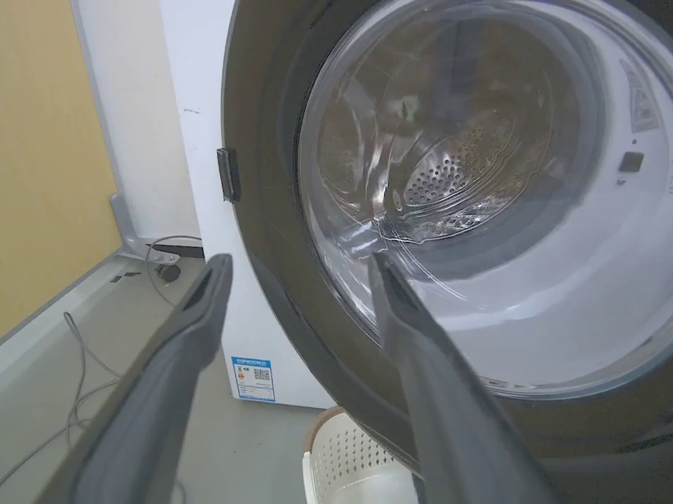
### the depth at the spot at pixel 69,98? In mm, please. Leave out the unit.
787

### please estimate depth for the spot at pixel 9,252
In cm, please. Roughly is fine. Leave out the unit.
69

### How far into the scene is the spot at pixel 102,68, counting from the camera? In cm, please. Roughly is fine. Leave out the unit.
84

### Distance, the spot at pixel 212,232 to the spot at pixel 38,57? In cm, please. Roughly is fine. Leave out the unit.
71

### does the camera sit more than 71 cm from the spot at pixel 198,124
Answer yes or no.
No

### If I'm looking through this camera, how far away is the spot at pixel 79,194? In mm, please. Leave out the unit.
856

